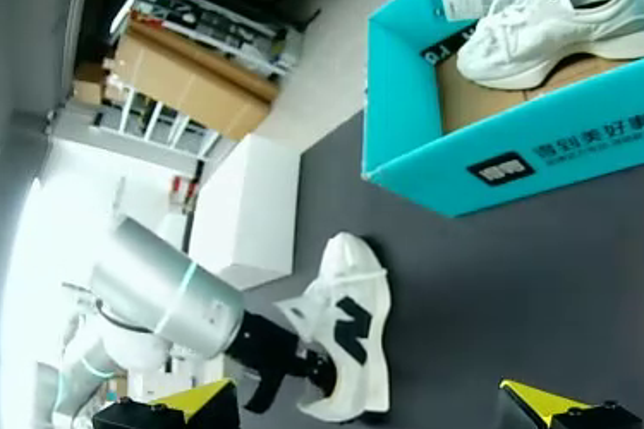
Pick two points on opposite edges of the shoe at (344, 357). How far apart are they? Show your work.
Physical size ≈ 25.1 cm
Edge pixels: (324, 252), (356, 416)
Apparent size = √((356 - 324)² + (416 - 252)²) = 167 px
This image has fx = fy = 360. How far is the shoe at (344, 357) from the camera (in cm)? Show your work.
Distance = focal length · physical size / apparent size = 360 · 25.1 / 167 = 54.1 cm
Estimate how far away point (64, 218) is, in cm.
338.4
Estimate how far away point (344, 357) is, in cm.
47.3
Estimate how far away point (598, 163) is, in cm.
30.8
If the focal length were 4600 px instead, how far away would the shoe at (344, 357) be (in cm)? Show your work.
Distance = focal length · physical size / apparent size = 4600 · 25.1 / 167 = 691.4 cm
